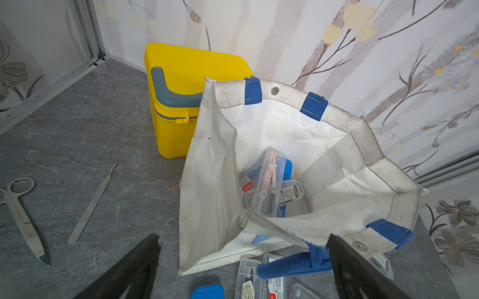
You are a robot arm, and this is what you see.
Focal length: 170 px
Which side of the image would the shut yellow box at column 181, row 77 move toward on its way to the scalpel, the left or the right?

Left.

Looking at this image, if the gripper moves 10 centimetres forward, will the fingertips stop short of the shut yellow box at column 181, row 77?

Yes.

